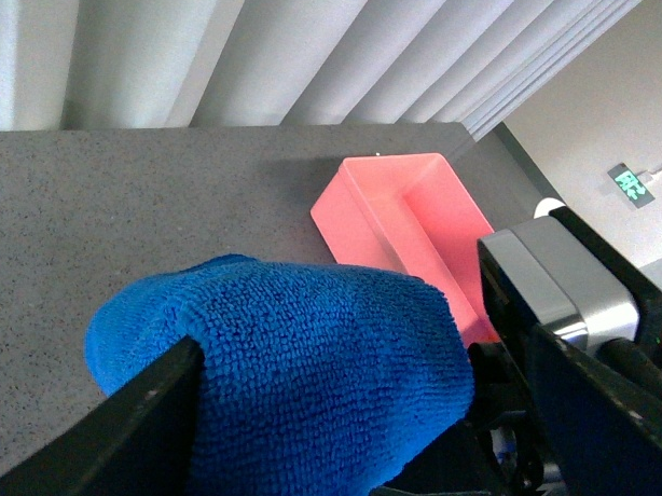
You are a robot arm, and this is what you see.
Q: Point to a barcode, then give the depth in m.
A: The camera can't see the barcode from here.
Q: please estimate depth for the towel at (x=295, y=362)
A: The camera is separated from the towel at (x=295, y=362) by 0.094 m.
Q: What distance separates the spot at (x=68, y=402) from the camera?
A: The scene depth at the spot at (x=68, y=402) is 0.328 m.
